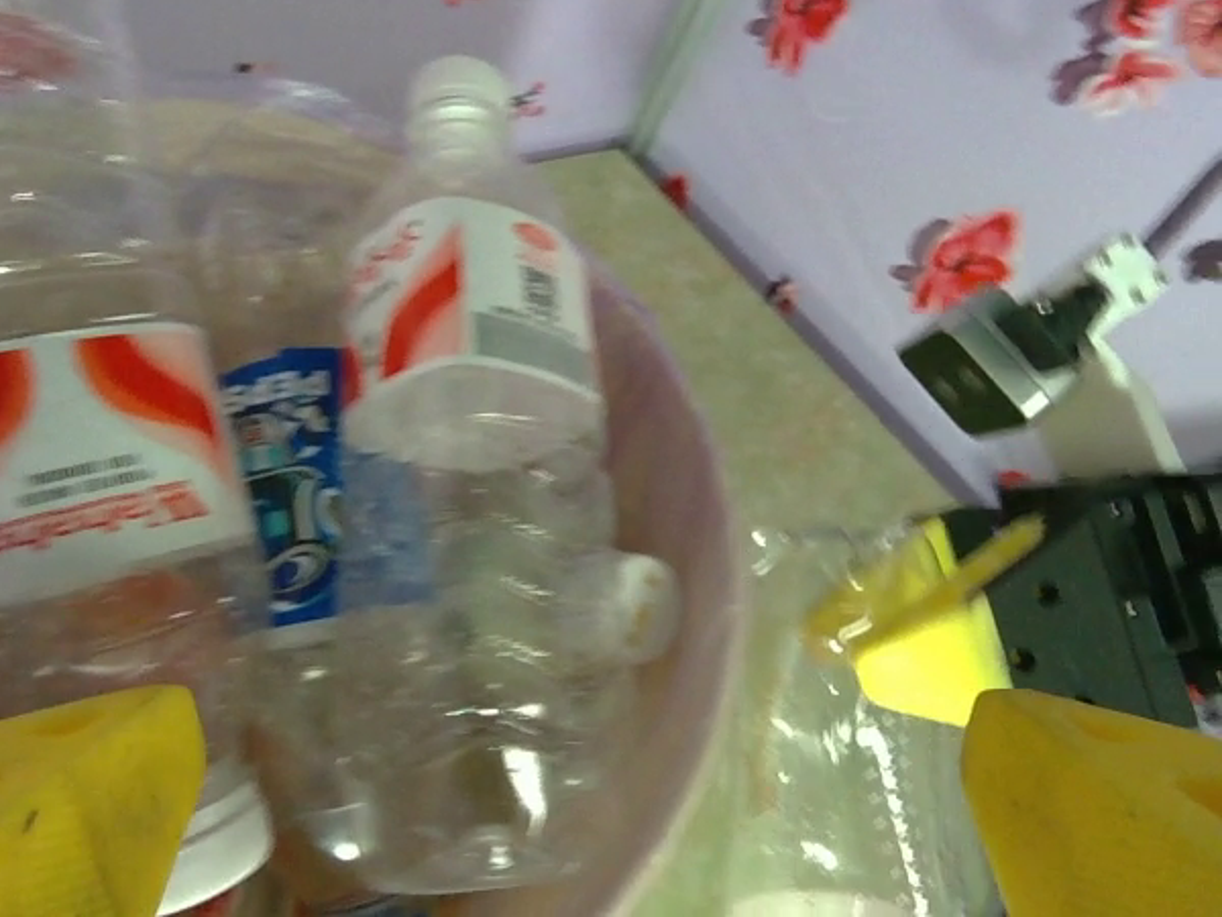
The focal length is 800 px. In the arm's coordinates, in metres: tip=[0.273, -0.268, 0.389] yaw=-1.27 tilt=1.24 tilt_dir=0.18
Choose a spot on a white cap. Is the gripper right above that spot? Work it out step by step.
White cap: pixel (451, 76)
Going straight down, the gripper lands at: (414, 866)
Offset right in the picture ≈ -0.031 m (measured parallel to the ground, though from here the point appears right of the landing spot)
Offset up in the picture ≈ 0.198 m
Picture right, in the arm's axes = (cos(yaw), sin(yaw)) = (cos(-1.27), sin(-1.27)) = (0.296, -0.955)
Picture up, in the arm's axes = (-sin(yaw), cos(yaw)) = (0.955, 0.296)
Move = offset right * picture right + offset up * picture up = -0.031 * (0.296, -0.955) + 0.198 * (0.955, 0.296) = (0.180, 0.088) m
Goal = tip + move = (0.273, -0.268) + (0.180, 0.088) = (0.453, -0.180) m
Length of the move = sqrt(0.180^2 + 0.088^2) = 0.200 m
Lined up (within 0.02 m)? 0.200 >= 0.02, so no
